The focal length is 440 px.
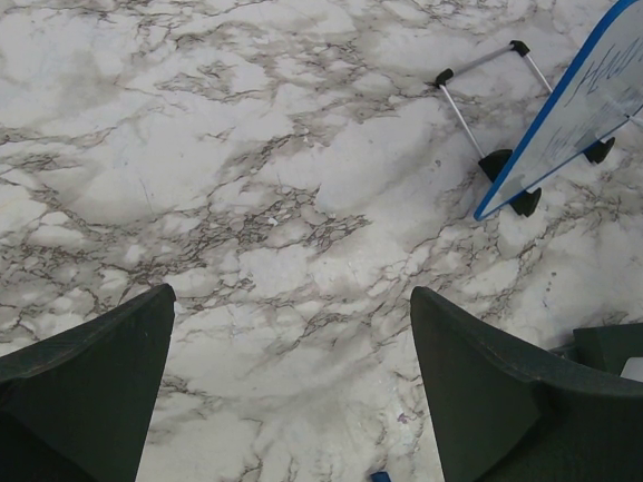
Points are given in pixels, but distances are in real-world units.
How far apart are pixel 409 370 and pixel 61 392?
1.078 ft

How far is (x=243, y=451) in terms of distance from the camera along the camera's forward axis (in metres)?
0.316

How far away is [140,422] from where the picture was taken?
0.120m

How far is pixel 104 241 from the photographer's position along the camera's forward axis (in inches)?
12.67

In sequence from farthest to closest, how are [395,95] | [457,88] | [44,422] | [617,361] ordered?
1. [457,88]
2. [395,95]
3. [617,361]
4. [44,422]

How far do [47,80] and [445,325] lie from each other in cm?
36.8

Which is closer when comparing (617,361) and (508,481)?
(508,481)

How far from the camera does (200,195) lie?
355 millimetres

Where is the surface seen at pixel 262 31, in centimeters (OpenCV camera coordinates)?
(-5.7, -20.1, 41.5)

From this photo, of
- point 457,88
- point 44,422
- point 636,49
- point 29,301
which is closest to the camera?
point 44,422

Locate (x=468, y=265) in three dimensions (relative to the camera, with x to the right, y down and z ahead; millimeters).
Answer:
(141, 23, 422)

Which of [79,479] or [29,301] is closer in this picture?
[79,479]

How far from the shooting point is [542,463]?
0.221ft

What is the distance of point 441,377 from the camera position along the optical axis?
0.383ft

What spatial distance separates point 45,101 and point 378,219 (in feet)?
0.956

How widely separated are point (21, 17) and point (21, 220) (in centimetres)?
17.3

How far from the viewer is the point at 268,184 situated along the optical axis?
37.6cm

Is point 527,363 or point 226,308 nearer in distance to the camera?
point 527,363

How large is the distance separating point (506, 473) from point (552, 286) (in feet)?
1.382

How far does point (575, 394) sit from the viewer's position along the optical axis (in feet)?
0.195

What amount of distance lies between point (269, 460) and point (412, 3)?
19.00 inches

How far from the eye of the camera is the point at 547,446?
0.065 m

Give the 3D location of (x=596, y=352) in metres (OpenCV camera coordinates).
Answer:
(0.243, 0.098, 0.388)
